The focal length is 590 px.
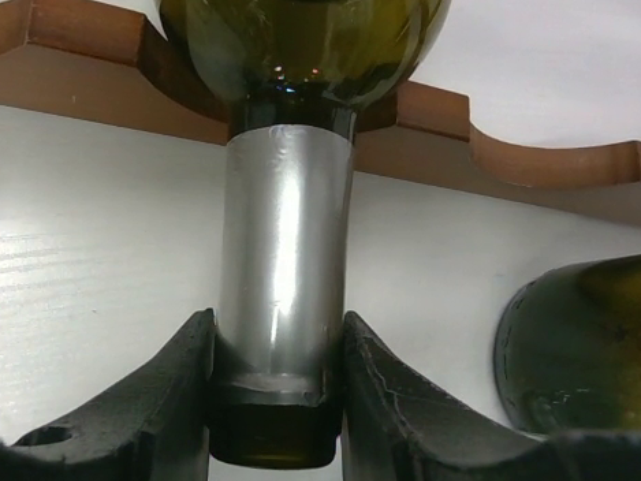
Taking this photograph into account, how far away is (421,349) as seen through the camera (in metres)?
0.21

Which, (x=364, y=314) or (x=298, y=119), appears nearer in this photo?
(x=298, y=119)

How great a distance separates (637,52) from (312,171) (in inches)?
8.80

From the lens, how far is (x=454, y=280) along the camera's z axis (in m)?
0.22

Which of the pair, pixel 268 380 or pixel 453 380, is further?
pixel 453 380

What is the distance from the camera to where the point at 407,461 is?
7.0 centimetres

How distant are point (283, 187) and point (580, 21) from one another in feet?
0.67

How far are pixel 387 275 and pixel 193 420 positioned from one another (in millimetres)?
112

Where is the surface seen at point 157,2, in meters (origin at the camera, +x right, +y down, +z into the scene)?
(-0.037, -0.054, 0.133)

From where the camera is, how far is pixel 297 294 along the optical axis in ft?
0.40

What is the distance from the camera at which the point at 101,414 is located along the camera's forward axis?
0.265 feet

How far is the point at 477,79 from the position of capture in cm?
23.7

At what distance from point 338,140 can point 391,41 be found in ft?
0.08

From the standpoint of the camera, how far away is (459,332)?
21.5cm

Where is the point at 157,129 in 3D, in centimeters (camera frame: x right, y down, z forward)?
(-4.9, -3.3, 17.6)

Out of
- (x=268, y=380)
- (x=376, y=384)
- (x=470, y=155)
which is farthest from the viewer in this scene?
(x=470, y=155)

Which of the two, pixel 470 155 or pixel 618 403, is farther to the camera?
pixel 470 155

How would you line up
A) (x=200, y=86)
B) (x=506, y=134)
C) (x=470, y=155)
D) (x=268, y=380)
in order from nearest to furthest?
1. (x=268, y=380)
2. (x=200, y=86)
3. (x=470, y=155)
4. (x=506, y=134)

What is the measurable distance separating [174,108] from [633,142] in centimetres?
15.6

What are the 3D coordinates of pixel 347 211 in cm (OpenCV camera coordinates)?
(0.6, -0.6, 13.2)

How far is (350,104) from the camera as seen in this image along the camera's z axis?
130 millimetres

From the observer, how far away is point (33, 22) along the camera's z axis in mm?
133

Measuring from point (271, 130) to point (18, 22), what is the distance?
68mm
